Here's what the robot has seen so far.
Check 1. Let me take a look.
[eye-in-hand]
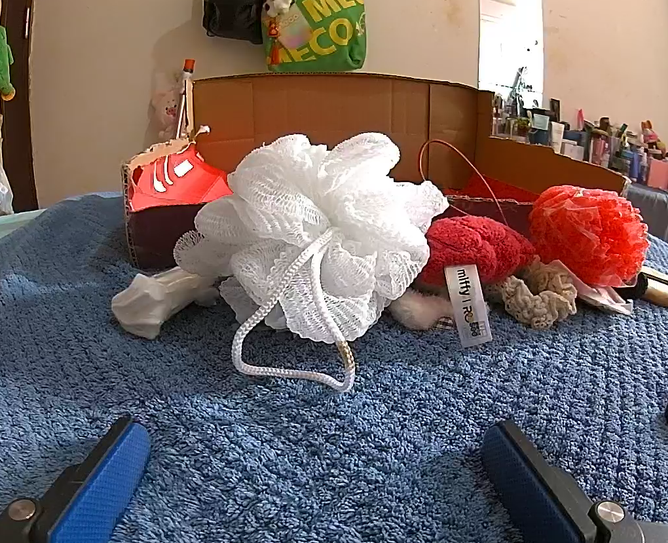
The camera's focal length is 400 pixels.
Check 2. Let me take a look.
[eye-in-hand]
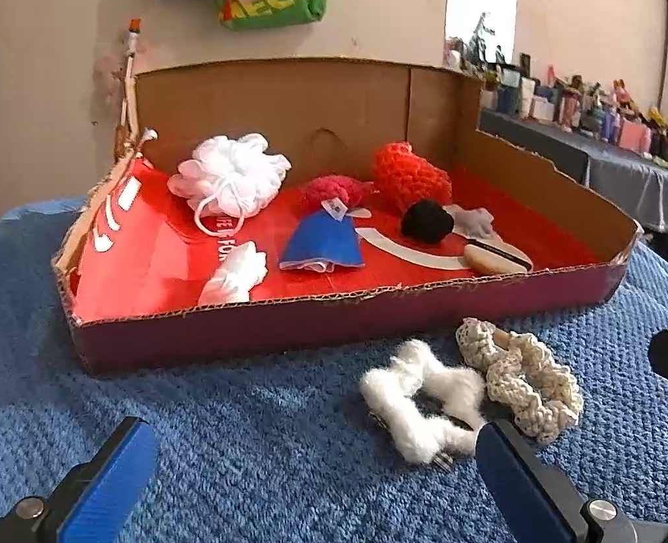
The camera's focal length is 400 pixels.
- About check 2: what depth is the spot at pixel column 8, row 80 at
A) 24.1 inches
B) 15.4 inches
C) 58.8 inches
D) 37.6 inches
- D) 37.6 inches
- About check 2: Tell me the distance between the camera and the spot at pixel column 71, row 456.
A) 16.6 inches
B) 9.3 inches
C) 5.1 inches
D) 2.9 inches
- C) 5.1 inches
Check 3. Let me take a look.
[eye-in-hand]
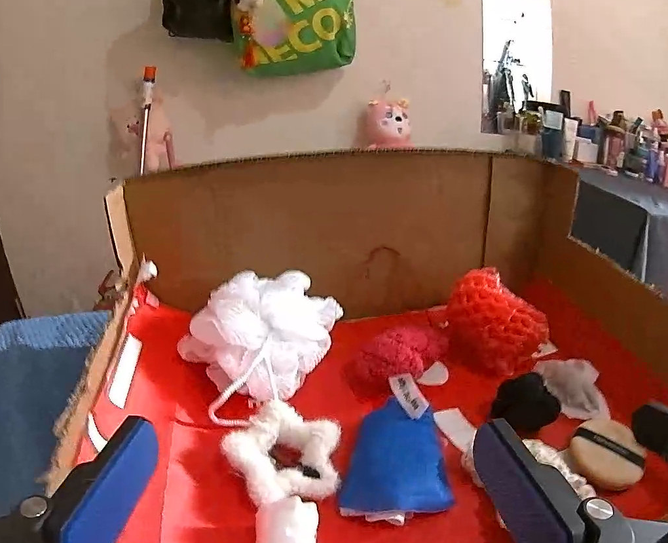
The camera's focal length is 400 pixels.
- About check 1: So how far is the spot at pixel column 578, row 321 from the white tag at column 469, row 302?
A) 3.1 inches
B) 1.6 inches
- A) 3.1 inches
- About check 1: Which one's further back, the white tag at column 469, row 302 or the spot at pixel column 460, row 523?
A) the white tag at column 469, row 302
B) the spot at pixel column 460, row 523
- A) the white tag at column 469, row 302
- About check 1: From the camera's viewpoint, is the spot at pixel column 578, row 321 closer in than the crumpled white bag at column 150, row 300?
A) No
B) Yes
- A) No
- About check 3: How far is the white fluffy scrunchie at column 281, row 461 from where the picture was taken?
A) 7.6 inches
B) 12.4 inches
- A) 7.6 inches
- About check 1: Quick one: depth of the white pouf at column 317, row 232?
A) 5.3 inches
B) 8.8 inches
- A) 5.3 inches
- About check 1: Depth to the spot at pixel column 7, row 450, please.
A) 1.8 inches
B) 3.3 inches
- B) 3.3 inches
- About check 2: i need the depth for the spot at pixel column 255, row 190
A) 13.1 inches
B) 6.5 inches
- A) 13.1 inches
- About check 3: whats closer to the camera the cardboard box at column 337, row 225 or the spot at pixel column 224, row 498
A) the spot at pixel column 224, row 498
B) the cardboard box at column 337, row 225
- A) the spot at pixel column 224, row 498
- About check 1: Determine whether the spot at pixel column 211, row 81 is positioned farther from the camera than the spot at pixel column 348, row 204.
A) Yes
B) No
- A) Yes
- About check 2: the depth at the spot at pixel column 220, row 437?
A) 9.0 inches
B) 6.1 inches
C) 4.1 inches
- B) 6.1 inches
